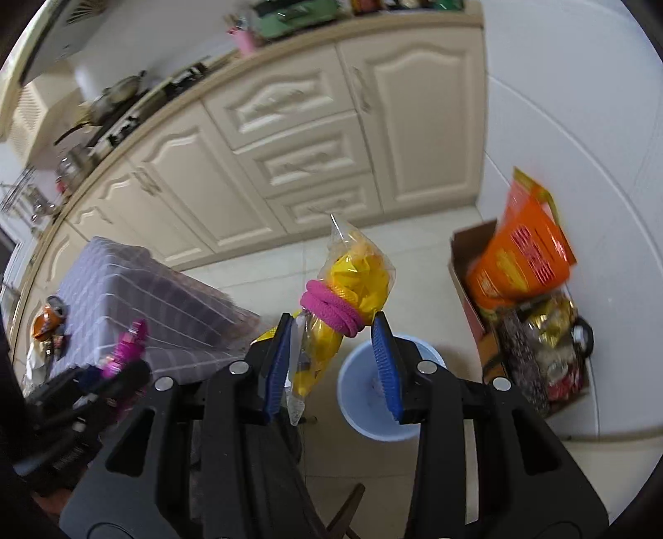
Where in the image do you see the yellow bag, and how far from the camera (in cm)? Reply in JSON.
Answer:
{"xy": [352, 290], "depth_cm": 11.4}

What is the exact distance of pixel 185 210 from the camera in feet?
3.019

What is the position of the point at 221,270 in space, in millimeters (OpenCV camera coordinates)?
(-567, 75, 1207)

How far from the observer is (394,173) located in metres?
0.833

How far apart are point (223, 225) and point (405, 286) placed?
30.54 inches

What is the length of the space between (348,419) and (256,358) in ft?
1.630

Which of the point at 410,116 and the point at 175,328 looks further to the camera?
the point at 410,116

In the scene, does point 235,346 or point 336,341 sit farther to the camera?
point 235,346

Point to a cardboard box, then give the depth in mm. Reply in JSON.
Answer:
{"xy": [464, 257], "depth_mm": 794}

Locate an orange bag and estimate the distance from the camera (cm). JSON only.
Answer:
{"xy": [522, 257], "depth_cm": 51.9}

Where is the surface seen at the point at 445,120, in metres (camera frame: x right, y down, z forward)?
(0.342, -0.417, 0.652)

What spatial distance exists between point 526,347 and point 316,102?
797 millimetres

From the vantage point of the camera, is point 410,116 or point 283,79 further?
point 410,116

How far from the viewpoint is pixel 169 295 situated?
34.2 cm

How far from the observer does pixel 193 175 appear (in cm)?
78.2

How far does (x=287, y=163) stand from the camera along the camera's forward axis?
0.787 meters

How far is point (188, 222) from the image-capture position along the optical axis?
0.975 metres

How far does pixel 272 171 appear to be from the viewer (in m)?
0.807

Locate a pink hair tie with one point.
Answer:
(332, 309)

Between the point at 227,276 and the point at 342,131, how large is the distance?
862 millimetres

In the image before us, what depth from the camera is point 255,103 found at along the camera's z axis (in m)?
0.603
